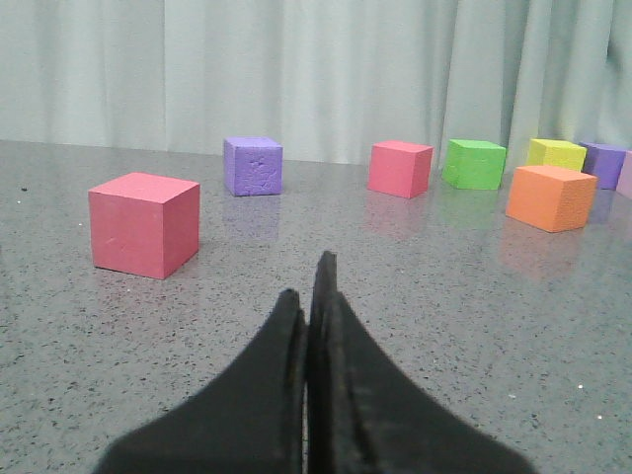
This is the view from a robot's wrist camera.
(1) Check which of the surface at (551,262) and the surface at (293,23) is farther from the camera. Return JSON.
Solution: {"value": "surface at (293,23)"}
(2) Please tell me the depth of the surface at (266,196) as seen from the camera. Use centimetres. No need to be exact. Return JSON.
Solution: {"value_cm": 59}
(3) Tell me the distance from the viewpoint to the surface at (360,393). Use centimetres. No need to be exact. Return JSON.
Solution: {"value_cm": 7}
